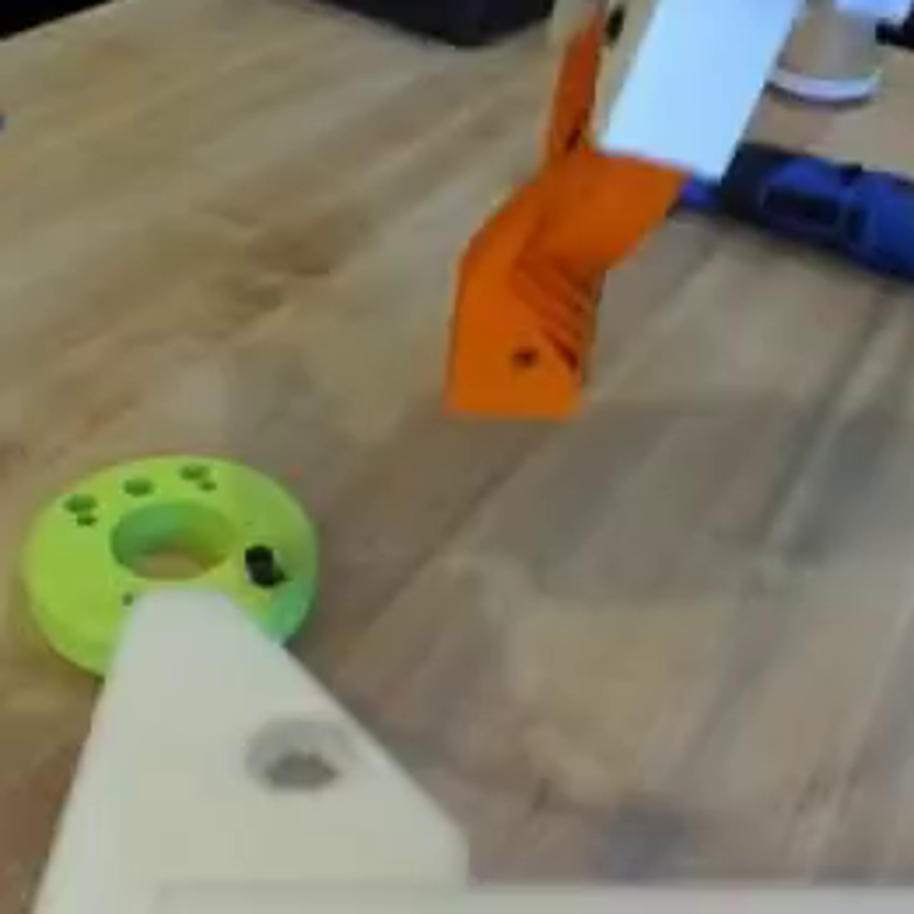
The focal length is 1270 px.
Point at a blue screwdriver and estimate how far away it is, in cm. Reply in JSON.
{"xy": [912, 229], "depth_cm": 59.0}
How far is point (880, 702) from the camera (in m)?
0.390
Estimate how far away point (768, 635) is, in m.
0.409
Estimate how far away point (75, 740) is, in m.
0.352
